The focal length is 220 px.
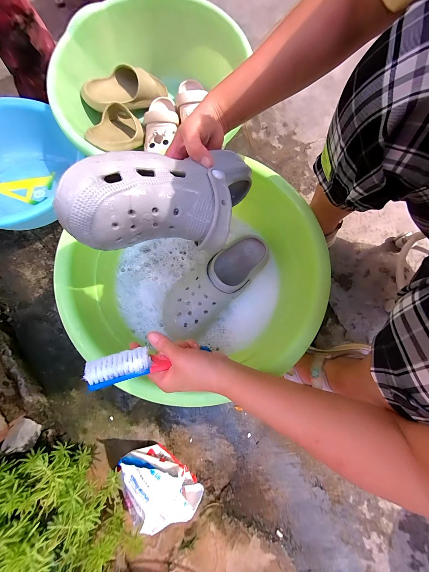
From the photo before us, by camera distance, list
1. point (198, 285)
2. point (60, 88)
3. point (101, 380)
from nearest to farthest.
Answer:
1. point (101, 380)
2. point (198, 285)
3. point (60, 88)

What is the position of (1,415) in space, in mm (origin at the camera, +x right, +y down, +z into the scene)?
(-345, 209, 348)

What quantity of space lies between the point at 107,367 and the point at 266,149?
2.316 feet

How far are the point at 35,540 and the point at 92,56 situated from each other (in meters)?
0.95

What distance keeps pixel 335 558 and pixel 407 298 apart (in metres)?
0.56

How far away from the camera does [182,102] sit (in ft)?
1.86

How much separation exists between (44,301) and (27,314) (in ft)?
0.14

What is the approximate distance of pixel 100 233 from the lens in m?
0.21

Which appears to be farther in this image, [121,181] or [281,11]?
[281,11]

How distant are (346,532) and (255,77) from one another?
78.9 cm

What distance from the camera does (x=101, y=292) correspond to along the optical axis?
16.60 inches

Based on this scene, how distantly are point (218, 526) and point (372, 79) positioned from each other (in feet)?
2.26

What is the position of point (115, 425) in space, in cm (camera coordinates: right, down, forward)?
(-20.4, 28.7, 44.4)

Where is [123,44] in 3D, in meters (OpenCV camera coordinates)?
(-0.244, -0.645, 0.574)

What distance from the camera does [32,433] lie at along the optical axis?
1.268 feet

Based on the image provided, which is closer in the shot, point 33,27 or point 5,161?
point 33,27

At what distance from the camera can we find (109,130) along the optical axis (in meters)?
0.56

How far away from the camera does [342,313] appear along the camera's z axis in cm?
53.4

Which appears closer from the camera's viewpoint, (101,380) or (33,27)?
(101,380)

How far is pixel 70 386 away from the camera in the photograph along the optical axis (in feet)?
1.50

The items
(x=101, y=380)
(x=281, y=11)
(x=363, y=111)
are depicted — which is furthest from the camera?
(x=281, y=11)

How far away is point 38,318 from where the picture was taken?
0.50 metres

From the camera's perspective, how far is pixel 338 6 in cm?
23.1
